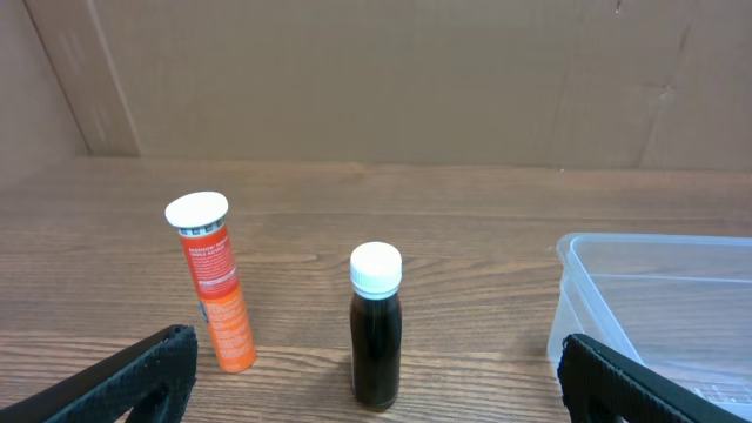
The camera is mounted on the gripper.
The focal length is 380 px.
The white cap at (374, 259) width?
1.1 inches
